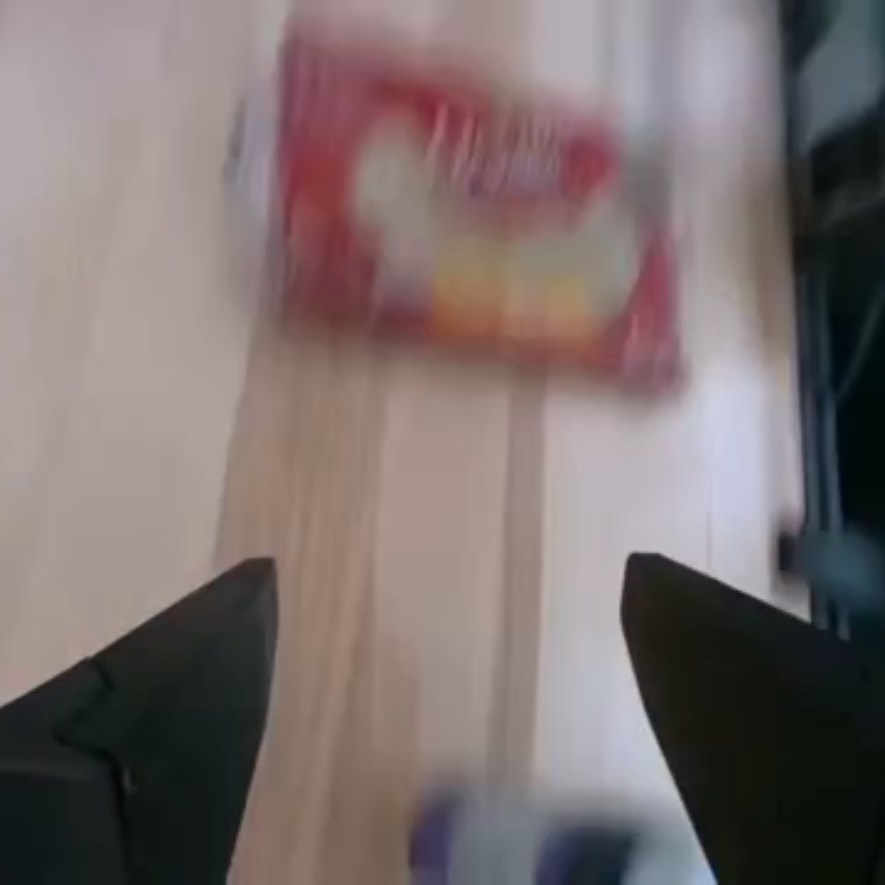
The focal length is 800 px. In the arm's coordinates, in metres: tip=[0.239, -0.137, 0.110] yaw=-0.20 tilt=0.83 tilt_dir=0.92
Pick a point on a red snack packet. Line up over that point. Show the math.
Red snack packet: pixel (468, 220)
Spot straight below the gripper: (227, 677)
Gap right in the picture ≈ 0.071 m
Gap up in the picture ≈ 0.160 m
Picture right, in the arm's axes = (cos(yaw), sin(yaw)) = (cos(-0.20), sin(-0.20)) = (0.980, -0.199)
Picture up, in the arm's axes = (-sin(yaw), cos(yaw)) = (0.199, 0.980)
Move = gap right × picture right + gap up × picture up = 0.071 × (0.980, -0.199) + 0.160 × (0.199, 0.980) = (0.101, 0.143) m
Target = tip + move = (0.239, -0.137) + (0.101, 0.143) = (0.340, 0.006) m
Length of the move = √(0.101² + 0.143²) = 0.175 m
Lined up before the move (within 0.02 m)? 0.175 ≥ 0.02, so no
